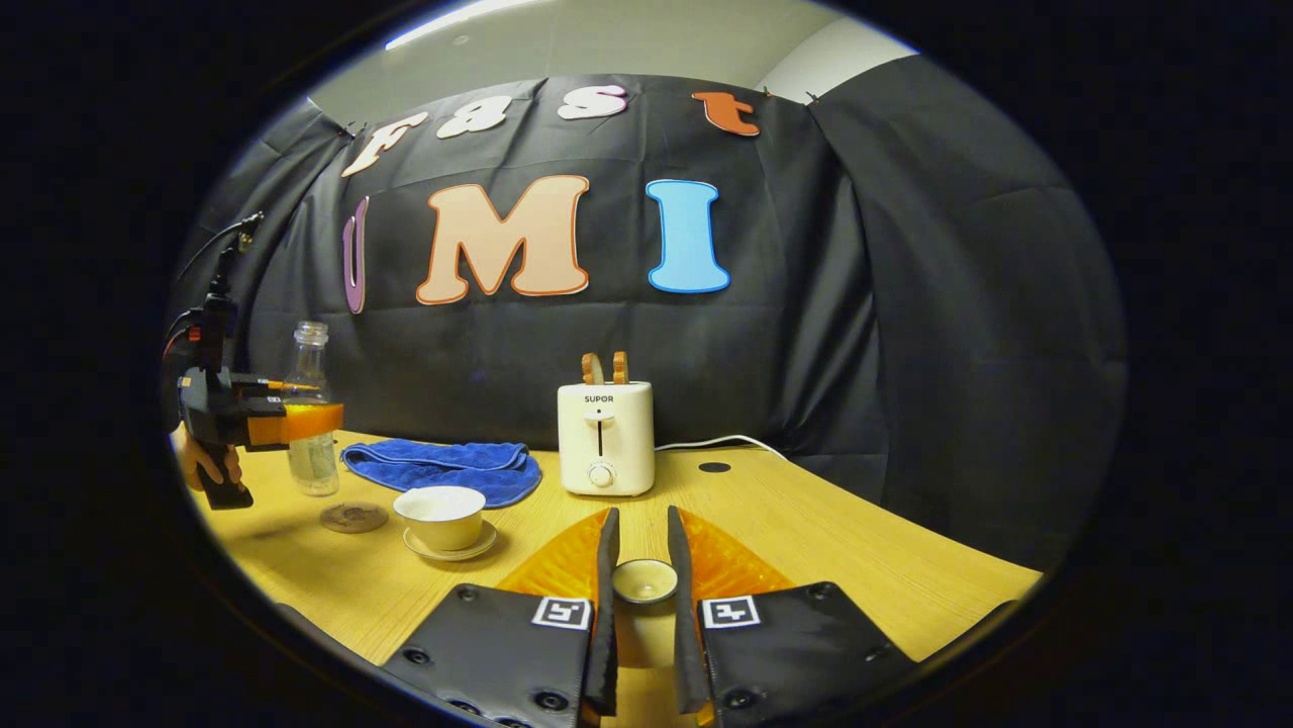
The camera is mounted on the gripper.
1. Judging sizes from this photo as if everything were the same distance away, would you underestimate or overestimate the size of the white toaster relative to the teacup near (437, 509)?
underestimate
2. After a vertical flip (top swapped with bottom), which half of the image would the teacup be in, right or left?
left
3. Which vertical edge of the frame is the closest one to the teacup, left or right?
left
